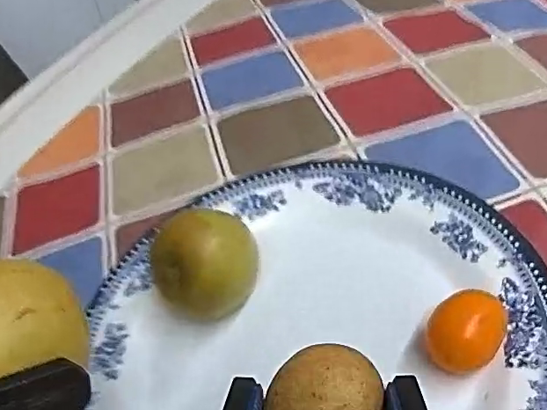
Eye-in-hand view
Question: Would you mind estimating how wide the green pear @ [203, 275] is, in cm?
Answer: 5

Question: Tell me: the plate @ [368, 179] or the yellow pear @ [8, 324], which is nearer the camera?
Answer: yellow pear

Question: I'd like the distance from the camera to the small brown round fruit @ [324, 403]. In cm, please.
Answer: 11

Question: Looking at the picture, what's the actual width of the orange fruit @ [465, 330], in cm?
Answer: 3

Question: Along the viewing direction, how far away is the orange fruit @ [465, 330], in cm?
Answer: 20

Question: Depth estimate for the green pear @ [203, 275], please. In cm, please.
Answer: 22

